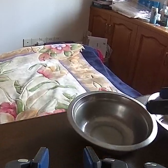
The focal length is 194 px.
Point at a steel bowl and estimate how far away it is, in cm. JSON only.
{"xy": [113, 121], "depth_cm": 31.1}
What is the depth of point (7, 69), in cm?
103.1
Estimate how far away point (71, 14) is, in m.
1.936
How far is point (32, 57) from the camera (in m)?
1.149
